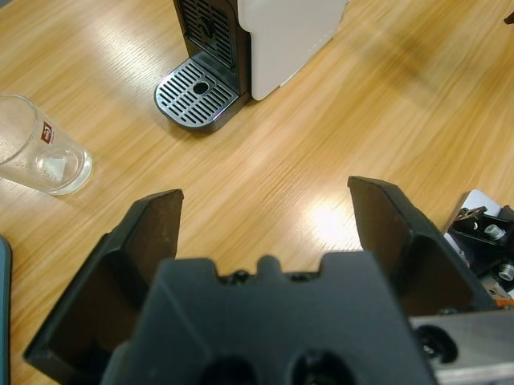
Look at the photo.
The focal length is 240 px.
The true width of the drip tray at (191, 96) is 8.8 centimeters.
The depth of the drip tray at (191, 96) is 27.9 centimeters.
